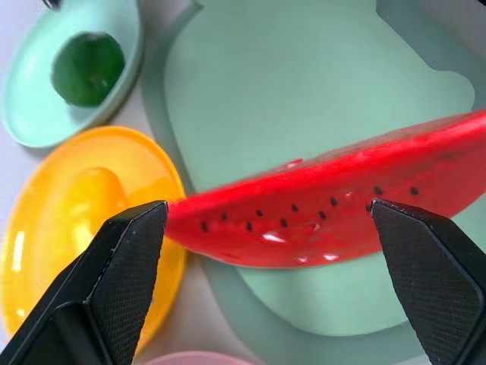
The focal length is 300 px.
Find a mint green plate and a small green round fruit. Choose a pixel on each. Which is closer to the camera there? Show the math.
Mint green plate: pixel (34, 129), depth: about 30.5 cm
Small green round fruit: pixel (88, 66), depth: about 25.6 cm
Depths: 25.6 < 30.5
Closer to the camera: small green round fruit
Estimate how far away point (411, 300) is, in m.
0.080
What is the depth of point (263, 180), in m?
0.123
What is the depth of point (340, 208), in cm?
13.0
